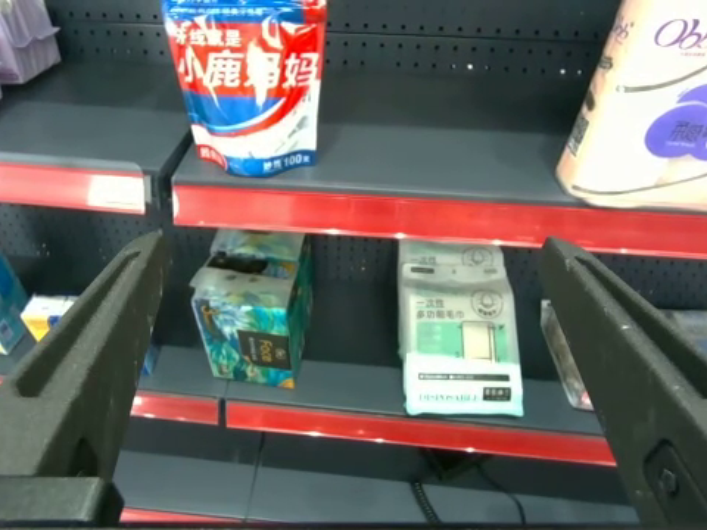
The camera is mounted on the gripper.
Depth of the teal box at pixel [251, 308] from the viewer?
roughly 61 centimeters

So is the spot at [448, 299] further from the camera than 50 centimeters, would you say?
yes

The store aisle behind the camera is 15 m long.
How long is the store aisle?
15 m

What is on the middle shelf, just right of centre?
a white and green pack

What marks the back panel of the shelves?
It has rows of small punched holes.

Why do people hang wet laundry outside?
The sun and wind help it dry.

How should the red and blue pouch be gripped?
gently, by its sides

